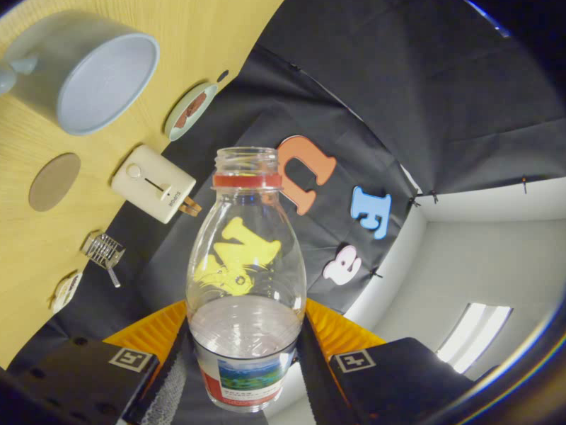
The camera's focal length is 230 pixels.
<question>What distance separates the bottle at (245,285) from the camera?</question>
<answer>9.1 cm, roughly.</answer>
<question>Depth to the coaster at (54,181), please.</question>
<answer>Depth: 19.8 cm.</answer>
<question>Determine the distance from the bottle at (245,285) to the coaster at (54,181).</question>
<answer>About 32.3 cm.</answer>
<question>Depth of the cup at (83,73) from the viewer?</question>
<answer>About 5.7 cm.</answer>
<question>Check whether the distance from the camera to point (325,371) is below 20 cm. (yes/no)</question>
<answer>Yes.</answer>
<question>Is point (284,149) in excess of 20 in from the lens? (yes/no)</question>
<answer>Yes.</answer>
